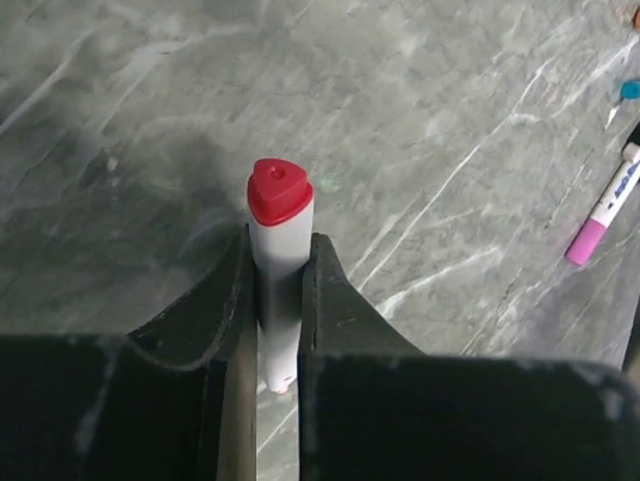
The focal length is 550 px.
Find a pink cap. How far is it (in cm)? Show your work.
Location: (588, 237)
Endpoints: (573, 263), (598, 222)
Span in pixels = sqrt((598 - 573)**2 + (263 - 222)**2) = 48 px
True span ~ 3.1 cm
Depth = focal length * true span / span in pixels = 550 * 3.1 / 48 = 35.5 cm
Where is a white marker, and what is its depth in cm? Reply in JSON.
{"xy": [280, 192], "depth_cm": 10.8}
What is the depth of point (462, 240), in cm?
24.5
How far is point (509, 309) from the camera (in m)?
0.33
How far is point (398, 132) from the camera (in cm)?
18.1
